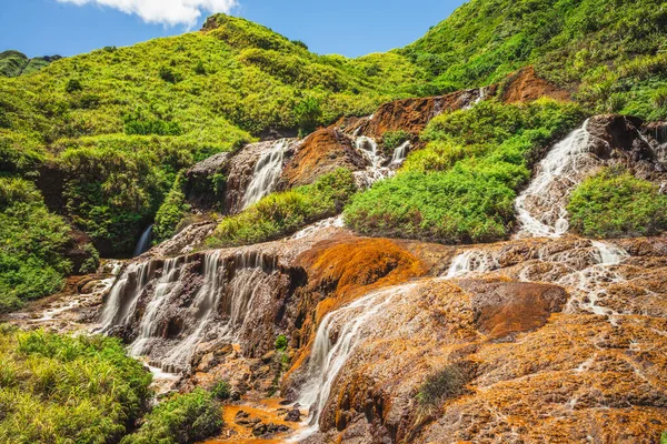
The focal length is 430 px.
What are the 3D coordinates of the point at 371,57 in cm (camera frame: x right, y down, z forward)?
(650, -2800, 7219)

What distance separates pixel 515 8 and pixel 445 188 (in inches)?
1781

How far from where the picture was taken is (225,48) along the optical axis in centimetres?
6556

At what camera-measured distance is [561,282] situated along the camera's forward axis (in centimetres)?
961

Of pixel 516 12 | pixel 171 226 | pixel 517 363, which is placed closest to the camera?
pixel 517 363

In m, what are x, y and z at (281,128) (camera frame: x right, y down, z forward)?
(-5.59, -10.15, 46.00)

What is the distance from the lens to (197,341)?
16000 mm

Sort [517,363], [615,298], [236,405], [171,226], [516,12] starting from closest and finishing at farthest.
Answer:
[517,363] → [615,298] → [236,405] → [171,226] → [516,12]

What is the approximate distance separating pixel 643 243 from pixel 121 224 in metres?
28.4

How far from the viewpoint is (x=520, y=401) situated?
5504 millimetres

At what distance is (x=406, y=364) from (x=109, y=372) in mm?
6879

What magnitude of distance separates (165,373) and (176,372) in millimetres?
472

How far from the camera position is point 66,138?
3378 centimetres

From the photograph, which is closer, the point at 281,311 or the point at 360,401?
the point at 360,401

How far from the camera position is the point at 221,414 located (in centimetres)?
969

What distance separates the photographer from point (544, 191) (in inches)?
687

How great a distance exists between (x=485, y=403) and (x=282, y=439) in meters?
4.44

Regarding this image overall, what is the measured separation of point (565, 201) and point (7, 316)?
957 inches

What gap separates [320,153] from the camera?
26266 mm

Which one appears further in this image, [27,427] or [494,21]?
[494,21]

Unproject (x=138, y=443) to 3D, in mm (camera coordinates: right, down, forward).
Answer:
(-3626, 4121, 7910)

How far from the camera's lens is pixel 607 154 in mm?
17922

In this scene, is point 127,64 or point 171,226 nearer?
point 171,226
